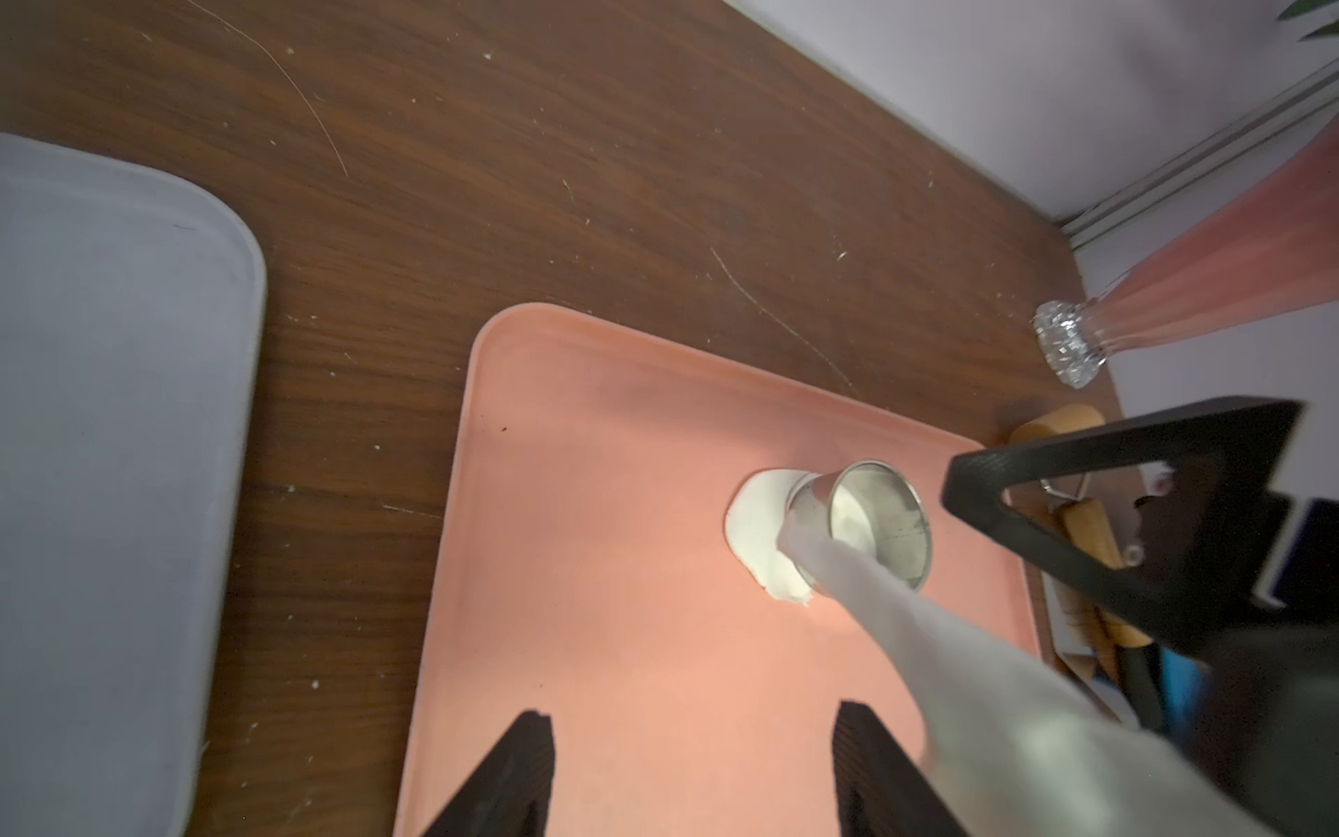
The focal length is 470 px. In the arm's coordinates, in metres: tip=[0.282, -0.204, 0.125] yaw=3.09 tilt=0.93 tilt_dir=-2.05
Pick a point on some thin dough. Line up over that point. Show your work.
Thin dough: at (752, 528)
Spot straight below the gripper: (536, 673)
Gap right in the picture ≈ 0.108 m
Gap up in the picture ≈ 0.062 m
Picture right, in the arm's axes = (cos(yaw), sin(yaw)) = (cos(3.09), sin(3.09)) = (-0.999, 0.052)
Picture up, in the arm's axes = (-sin(yaw), cos(yaw)) = (-0.052, -0.999)
Move = gap right · picture right + gap up · picture up = 0.108 · (-0.999, 0.052) + 0.062 · (-0.052, -0.999) = (-0.111, -0.056) m
Target = tip + move = (0.282, -0.204) + (-0.111, -0.056) = (0.171, -0.260) m
Distance to move = √((-0.111)² + (-0.056)²) = 0.124 m
Lined up before moving (within 0.02 m)? 0.124 ≥ 0.02, so no
